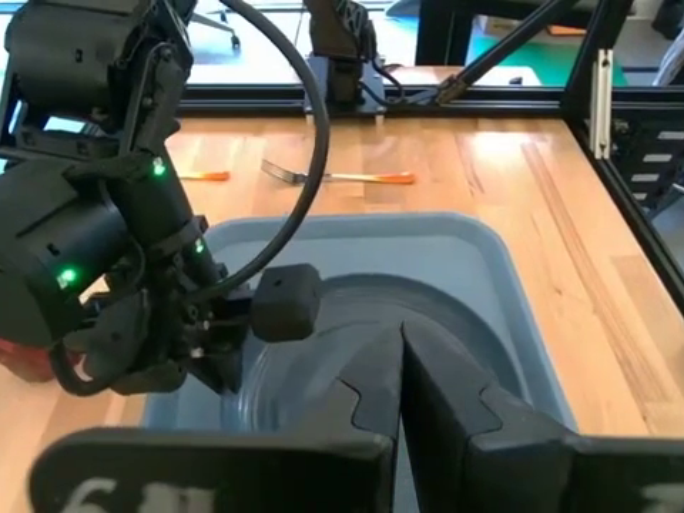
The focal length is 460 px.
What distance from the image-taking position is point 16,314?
0.201 m

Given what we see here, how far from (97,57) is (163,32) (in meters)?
0.038

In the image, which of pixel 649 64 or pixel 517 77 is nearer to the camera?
pixel 517 77

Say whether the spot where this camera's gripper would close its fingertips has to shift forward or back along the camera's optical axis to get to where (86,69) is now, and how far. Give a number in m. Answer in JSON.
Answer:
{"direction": "forward", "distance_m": 0.105}

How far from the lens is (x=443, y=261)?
0.531m

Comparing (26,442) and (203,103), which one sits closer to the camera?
(26,442)

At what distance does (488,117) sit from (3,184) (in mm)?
701

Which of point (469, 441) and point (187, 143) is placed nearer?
point (469, 441)

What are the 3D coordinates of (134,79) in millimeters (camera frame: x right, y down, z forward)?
(-100, -85, 224)

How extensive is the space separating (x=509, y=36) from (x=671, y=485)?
2.482ft

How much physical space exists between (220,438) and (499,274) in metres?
0.511

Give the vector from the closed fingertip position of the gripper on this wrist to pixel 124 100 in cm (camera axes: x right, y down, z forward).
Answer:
(-11.8, -9.6, 11.7)

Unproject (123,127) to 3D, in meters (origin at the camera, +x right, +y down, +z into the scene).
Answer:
(-0.106, -0.063, 0.227)

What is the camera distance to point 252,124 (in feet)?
2.420

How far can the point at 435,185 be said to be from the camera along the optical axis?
0.632 m

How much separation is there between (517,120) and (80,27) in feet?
2.258

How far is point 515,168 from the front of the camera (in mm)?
663

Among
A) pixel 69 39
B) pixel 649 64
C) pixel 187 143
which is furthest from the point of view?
pixel 649 64

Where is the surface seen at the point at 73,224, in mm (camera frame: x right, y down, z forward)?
(-123, -15, 214)

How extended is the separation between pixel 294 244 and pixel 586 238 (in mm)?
360

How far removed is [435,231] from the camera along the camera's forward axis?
55.8 centimetres

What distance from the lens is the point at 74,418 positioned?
407 millimetres

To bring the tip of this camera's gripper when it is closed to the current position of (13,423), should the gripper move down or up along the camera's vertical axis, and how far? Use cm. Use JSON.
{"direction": "down", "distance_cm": 12.5}

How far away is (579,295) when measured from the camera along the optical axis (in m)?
0.500

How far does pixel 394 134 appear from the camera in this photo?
0.720 metres

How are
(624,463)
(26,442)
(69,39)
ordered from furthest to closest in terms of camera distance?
1. (26,442)
2. (69,39)
3. (624,463)

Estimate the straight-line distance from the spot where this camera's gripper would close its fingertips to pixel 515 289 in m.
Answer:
0.415
